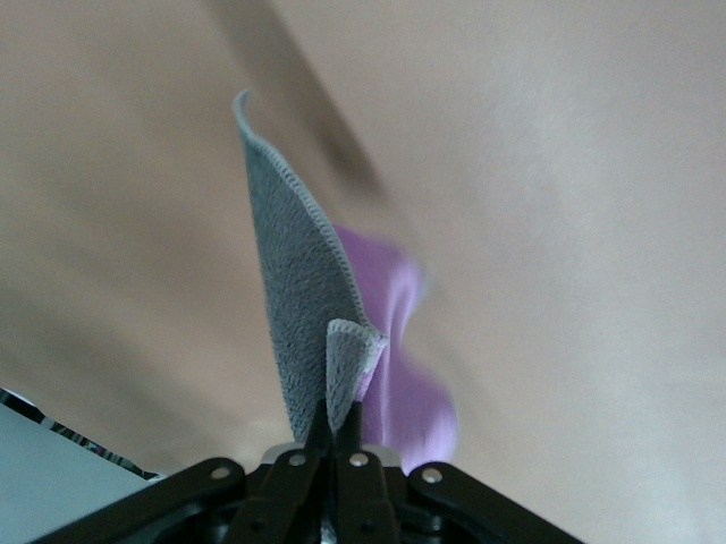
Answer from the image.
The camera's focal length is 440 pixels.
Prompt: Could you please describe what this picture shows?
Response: A black gripper is holding up a grey cloth and a purple cloth in front of a plain, pale beige surface.

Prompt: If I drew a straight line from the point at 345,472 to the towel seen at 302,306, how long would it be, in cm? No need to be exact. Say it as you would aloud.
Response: seven centimetres

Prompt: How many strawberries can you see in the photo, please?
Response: There are no strawberries in the photo.

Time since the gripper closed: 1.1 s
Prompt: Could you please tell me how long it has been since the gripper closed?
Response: It has been 1.1 seconds since the gripper closed.

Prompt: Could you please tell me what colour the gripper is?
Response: The gripper is mainly black.

